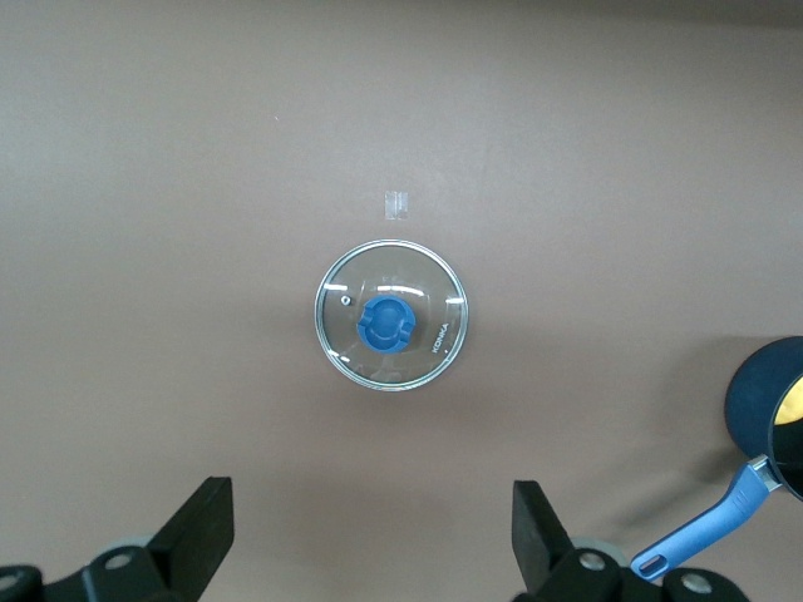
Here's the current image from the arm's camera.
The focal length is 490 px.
depth to the lid (meters) ... 0.500
the lid width estimate (meters) ... 0.170
